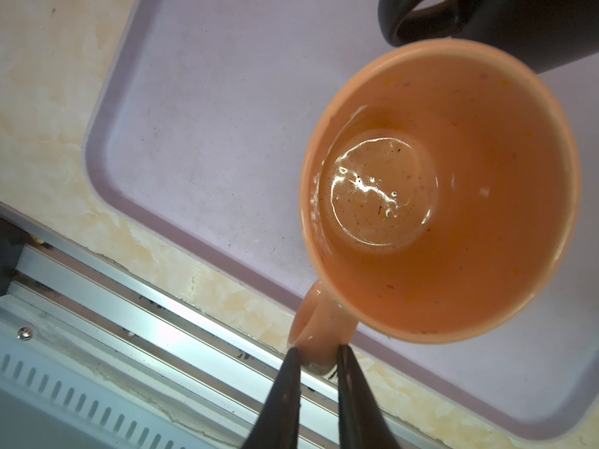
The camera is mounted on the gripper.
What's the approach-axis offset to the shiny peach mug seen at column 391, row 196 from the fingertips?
Roughly 8.9 cm.
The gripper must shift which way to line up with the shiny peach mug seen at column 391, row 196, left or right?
Right.
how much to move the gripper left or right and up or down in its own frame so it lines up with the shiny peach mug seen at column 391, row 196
Right by 4.9 cm and up by 2.4 cm.
